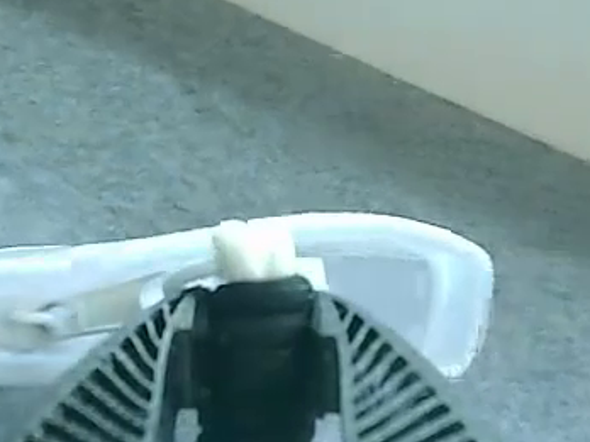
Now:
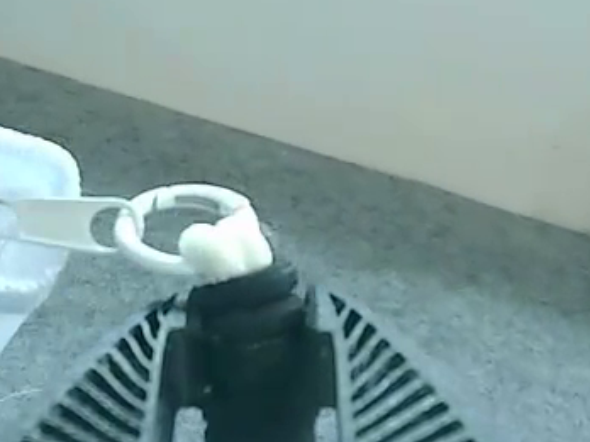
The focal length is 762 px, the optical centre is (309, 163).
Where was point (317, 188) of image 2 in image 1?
[505, 162]
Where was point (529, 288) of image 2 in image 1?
out of view
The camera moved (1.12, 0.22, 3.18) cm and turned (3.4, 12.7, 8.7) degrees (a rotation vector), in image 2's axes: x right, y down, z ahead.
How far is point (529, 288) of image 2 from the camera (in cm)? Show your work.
In image 1: out of view, so can't triangulate
Estimated depth ~ 47.6 cm
